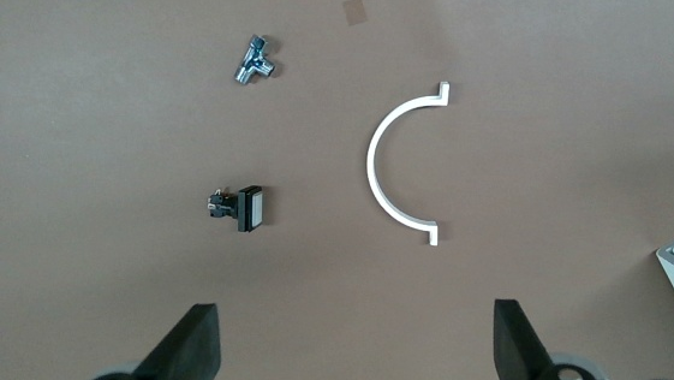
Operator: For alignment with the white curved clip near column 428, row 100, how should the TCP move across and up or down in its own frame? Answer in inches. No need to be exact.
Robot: Right: 2 in, then up: 3 in
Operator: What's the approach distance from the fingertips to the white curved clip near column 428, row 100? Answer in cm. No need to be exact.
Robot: Roughly 39 cm
